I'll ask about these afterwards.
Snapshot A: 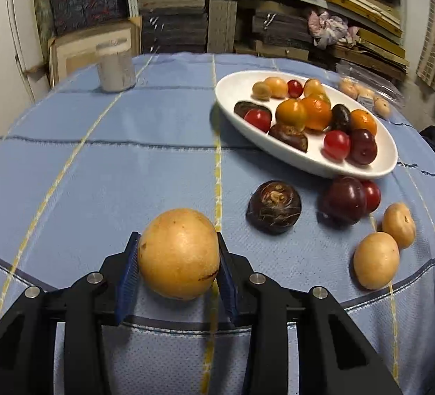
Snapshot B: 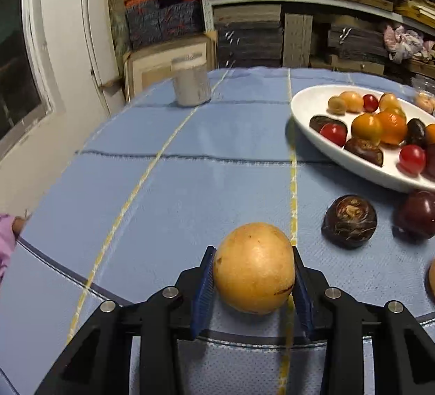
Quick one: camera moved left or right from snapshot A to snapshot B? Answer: left
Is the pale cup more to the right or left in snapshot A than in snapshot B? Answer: left
